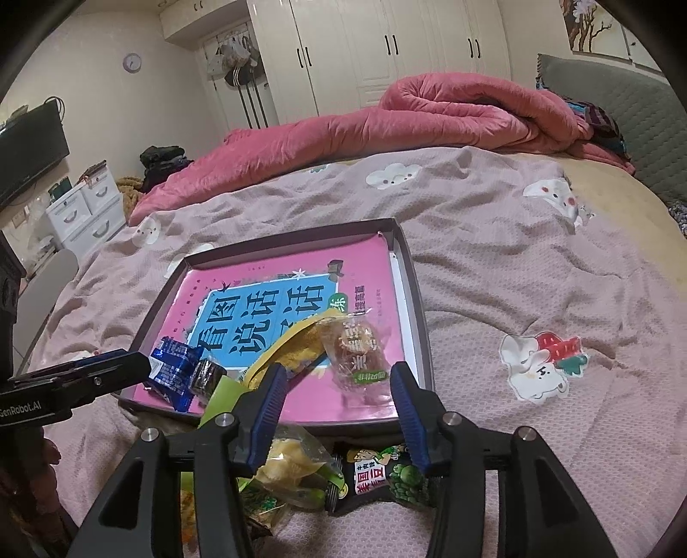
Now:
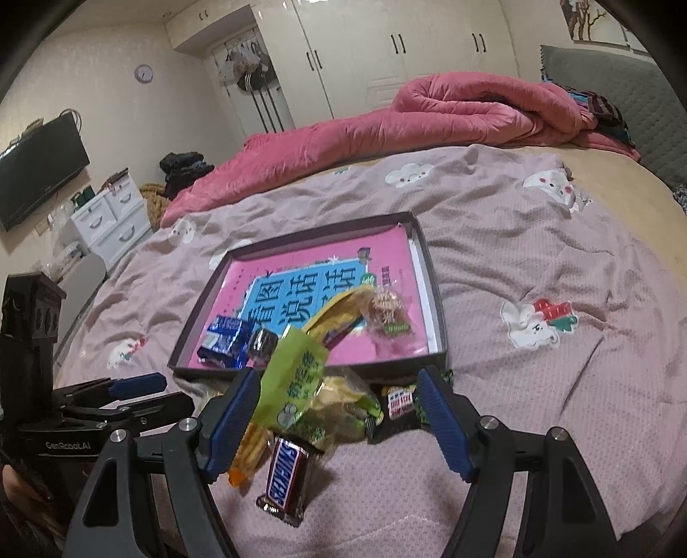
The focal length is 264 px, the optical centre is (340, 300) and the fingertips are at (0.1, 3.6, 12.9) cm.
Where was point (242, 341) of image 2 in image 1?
[187, 372]
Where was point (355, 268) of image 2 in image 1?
[323, 286]
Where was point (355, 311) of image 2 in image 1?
[318, 347]
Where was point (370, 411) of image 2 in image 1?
[332, 480]
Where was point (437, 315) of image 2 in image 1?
[421, 350]
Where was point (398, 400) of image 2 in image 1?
[367, 472]
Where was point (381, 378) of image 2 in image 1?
[347, 436]
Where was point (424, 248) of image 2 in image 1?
[407, 263]
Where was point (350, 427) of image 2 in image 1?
[306, 499]
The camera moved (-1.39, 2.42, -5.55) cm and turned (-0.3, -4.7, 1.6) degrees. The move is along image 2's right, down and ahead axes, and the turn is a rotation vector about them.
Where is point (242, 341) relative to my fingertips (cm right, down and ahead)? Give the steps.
Match in image 1: (187, 372)
Lens distortion: too large to triangulate
Depth ≈ 27.6 cm
Right of the camera ≈ -10.9 cm
Down from the camera ≈ 4.5 cm
Offset = (right, down, depth) − fingertips = (-10.9, 4.5, 27.6) − (0.1, 3.6, 12.9) = (-11.0, 0.9, 14.7) cm
Between the fingers? no
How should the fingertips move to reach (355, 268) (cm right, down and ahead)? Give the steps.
Match in image 1: (323, 286)
Lens distortion: small
Without the rotation = (323, 286) rotated by (0.3, 4.7, -1.6) degrees = (344, 285)
Disparity in y = 285 − 268 = 17 px
Pixels from centre = 285 − 300 = -15 px
Depth = (focal length × move down − pixels from centre × move ahead) ÷ disparity = (264 × 2.42 − (-15) × (-5.55)) ÷ 17 = (638.88 − 83.25) ÷ 17 = 555.63 ÷ 17 = 32.7 cm
Right of the camera = (x − centre x) × depth ÷ focal length = (355 − 340) × 32.7 ÷ 264 = 1.9 cm
Down from the camera = (y − centre y) × depth ÷ focal length = (268 − 300) × 32.7 ÷ 264 = -4.0 cm
Offset = (right, down, depth) − fingertips = (1.9, -4.0, 32.7) − (0.1, 3.6, 12.9) = (1.8, -7.6, 19.8) cm
Between the fingers? no
